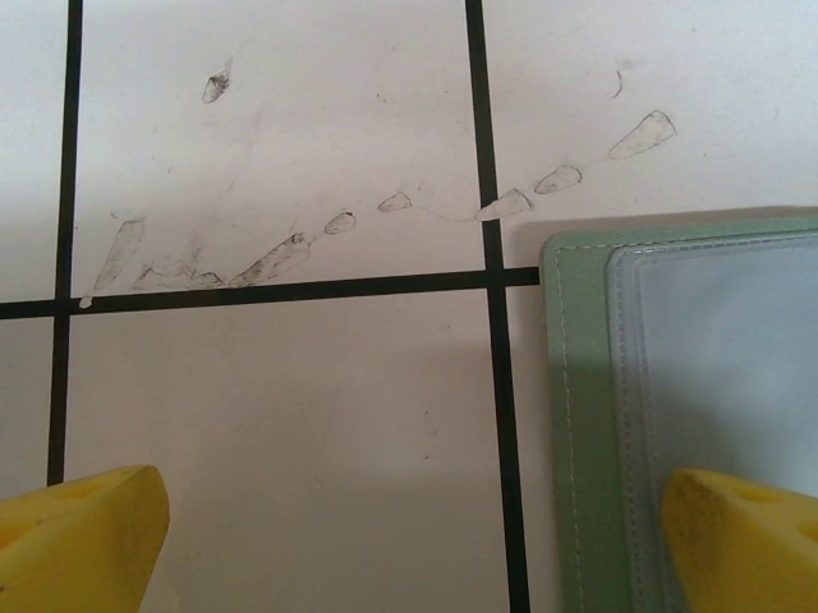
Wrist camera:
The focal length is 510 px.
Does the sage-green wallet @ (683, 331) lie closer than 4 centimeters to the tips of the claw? Nope.
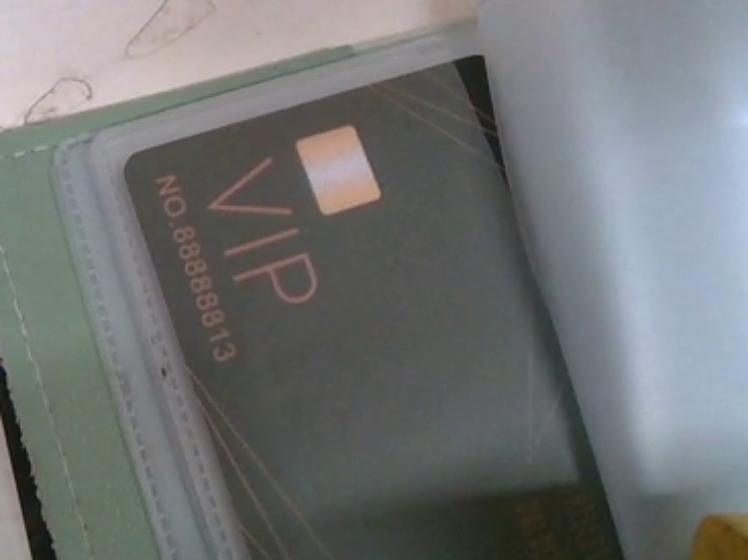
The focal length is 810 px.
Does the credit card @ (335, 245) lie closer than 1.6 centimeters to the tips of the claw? Nope.
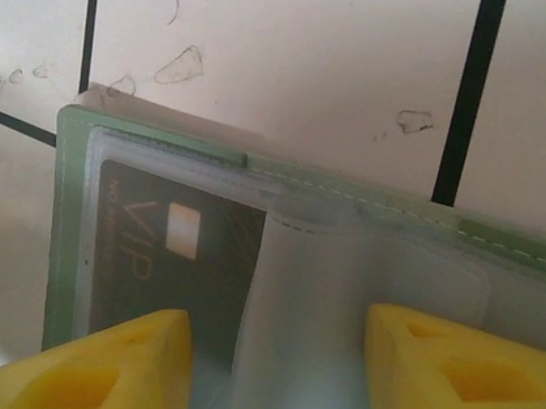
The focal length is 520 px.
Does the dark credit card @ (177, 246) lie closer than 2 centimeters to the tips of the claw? Nope.
